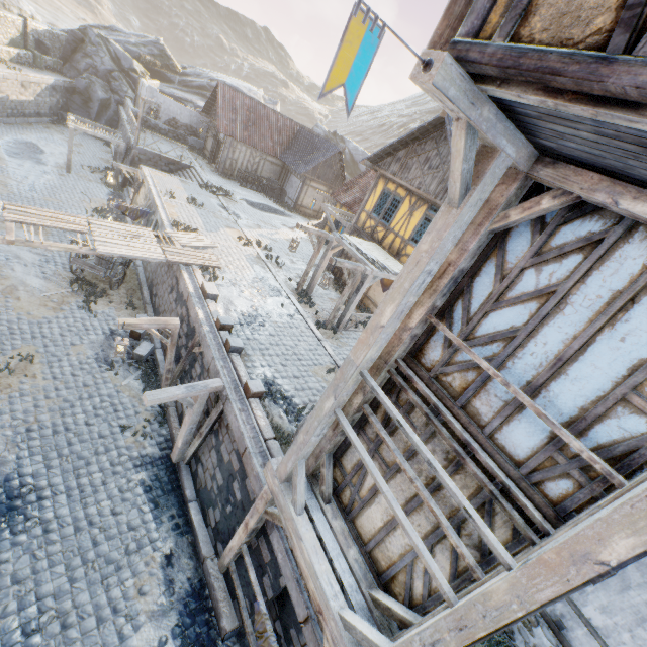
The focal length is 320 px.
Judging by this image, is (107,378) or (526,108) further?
(107,378)

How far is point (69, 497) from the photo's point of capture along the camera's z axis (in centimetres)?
775

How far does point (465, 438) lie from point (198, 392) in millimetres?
6068

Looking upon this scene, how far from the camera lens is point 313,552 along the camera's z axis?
4.95 metres

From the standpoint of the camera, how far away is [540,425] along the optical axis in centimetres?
353

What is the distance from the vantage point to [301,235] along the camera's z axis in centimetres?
2277

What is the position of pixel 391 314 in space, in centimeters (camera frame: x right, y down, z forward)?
(83, -10, 395)

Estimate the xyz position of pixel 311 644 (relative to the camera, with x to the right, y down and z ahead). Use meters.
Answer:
(-0.18, 5.04, 5.08)

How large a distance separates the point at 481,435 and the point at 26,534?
30.5 feet

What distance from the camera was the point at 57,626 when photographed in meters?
5.94

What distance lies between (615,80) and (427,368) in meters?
3.51

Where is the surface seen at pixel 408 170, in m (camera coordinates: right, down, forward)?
(3.84, -6.89, 14.55)

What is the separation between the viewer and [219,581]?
7125mm

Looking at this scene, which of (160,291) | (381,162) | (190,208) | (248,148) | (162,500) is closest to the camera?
(162,500)

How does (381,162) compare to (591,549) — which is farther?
(381,162)

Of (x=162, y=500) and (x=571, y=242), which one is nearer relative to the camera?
(x=571, y=242)

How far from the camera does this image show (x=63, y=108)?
97.6 feet

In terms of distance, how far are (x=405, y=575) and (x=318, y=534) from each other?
4.67ft

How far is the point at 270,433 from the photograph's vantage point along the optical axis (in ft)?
24.7

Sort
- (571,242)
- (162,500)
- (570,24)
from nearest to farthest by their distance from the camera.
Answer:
1. (570,24)
2. (571,242)
3. (162,500)

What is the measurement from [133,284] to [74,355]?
17.7 ft

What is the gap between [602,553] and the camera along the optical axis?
2.35 metres

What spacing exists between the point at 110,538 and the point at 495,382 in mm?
8823
